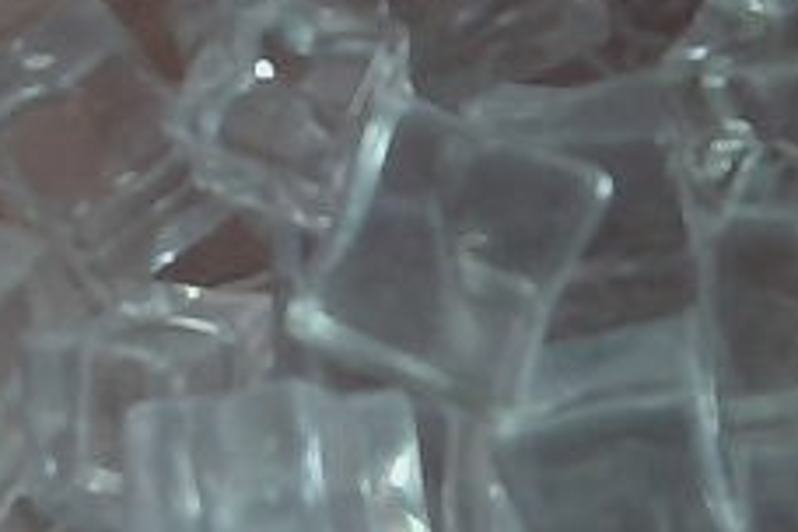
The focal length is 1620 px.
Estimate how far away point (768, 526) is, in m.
0.158
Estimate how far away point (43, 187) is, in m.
0.173
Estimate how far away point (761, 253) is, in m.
0.156
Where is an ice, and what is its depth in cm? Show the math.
Position in the image: (274, 491)
Endpoints: (128, 506), (421, 481)
Size in the image = sqrt((421 - 128)**2 + (506 - 481)**2) = 294 px
Physical size ~ 2.8 cm
Depth = focal length * physical size / size in the image = 1620 * 2.8 / 294 = 15.4 cm
